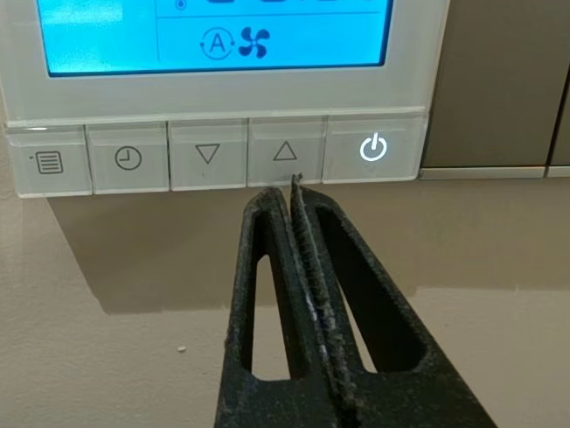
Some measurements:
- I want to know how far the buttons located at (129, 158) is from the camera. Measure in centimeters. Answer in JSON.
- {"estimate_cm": 11.1}
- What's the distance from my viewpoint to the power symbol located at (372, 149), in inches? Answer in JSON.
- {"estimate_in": 4.8}
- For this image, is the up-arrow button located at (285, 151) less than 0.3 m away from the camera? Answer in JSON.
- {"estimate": true}
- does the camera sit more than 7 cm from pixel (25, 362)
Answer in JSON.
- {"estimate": true}
